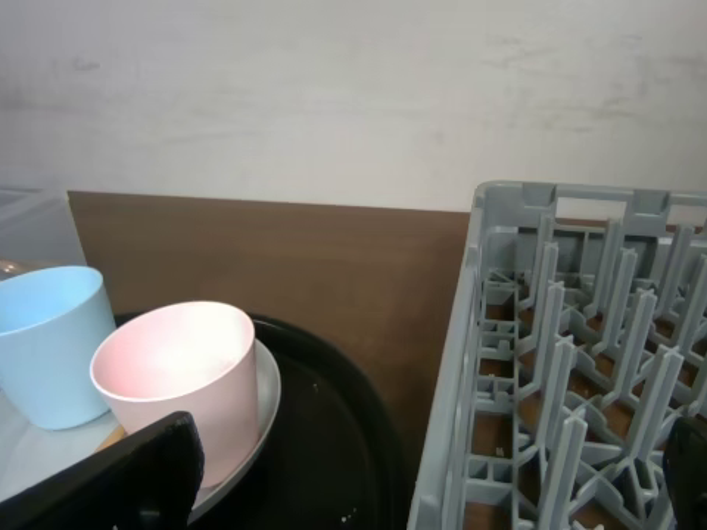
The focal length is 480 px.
[INFO] the light blue cup at <28, 329> from gripper fingertips: 10 inches.
[INFO] the plate at <12, 454> approach depth from the jaw tips: 5 inches.
[INFO] the plate at <12, 454> offset from gripper (L/R): Left 10 inches.
[INFO] the pink cup at <173, 362> sideways correction: Left 6 inches.
[INFO] vertical aim offset for the plate at <12, 454>, gripper frame: Down 6 inches.
